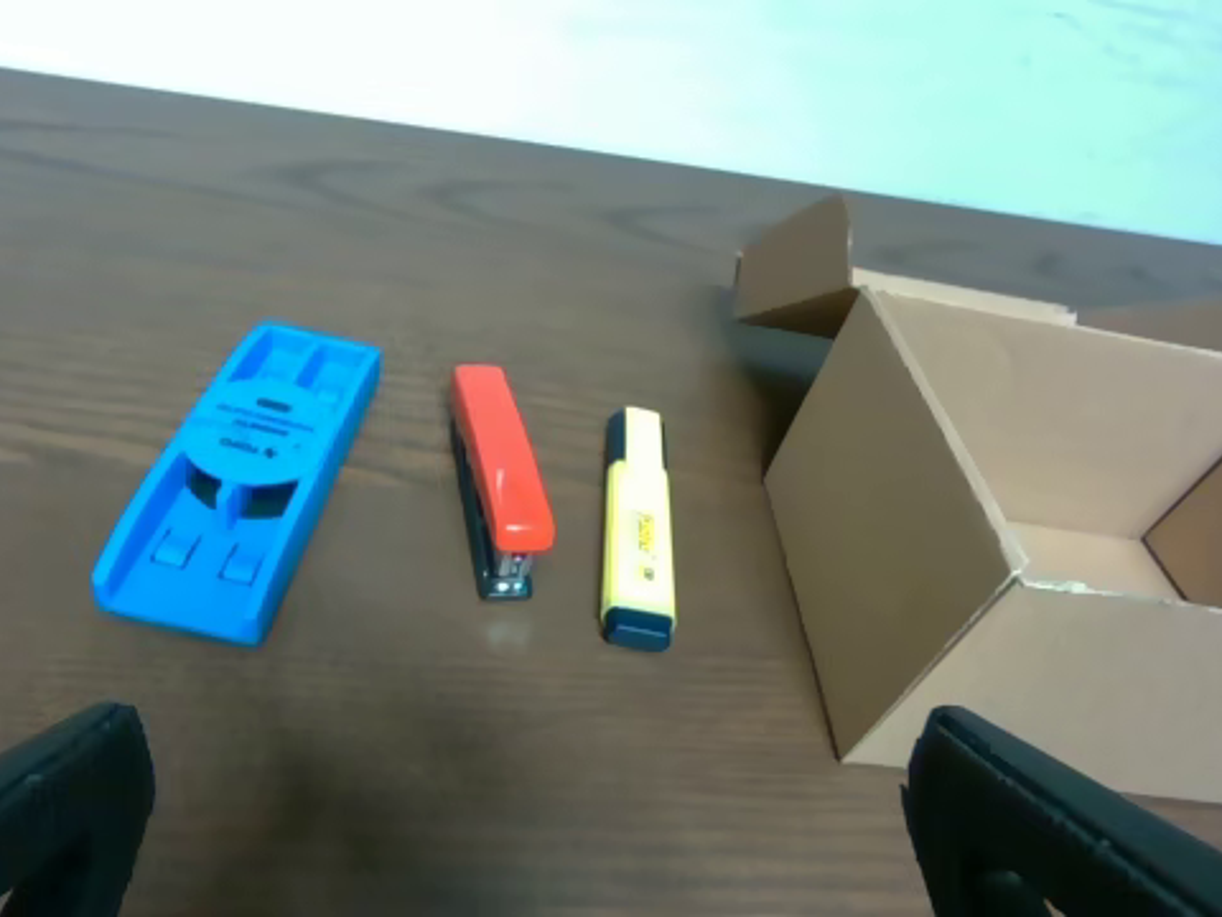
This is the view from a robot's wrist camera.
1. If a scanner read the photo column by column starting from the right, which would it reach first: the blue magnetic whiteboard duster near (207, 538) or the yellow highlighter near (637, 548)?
the yellow highlighter
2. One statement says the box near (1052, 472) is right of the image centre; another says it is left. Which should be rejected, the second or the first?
the second
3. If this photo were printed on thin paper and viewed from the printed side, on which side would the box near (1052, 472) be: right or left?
right
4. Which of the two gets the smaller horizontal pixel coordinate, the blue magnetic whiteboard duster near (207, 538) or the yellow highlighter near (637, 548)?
the blue magnetic whiteboard duster
